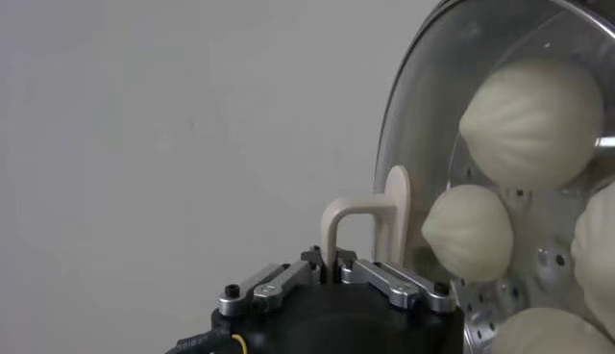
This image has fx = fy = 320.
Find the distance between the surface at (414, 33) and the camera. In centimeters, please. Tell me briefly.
Looks like 48.3 cm.
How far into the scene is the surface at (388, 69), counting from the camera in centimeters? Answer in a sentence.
The camera is 48.4 cm from the surface at (388, 69).
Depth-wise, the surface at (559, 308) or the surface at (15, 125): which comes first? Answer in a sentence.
The surface at (559, 308) is closer.
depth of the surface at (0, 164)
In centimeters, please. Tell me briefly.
Around 46.0 cm.
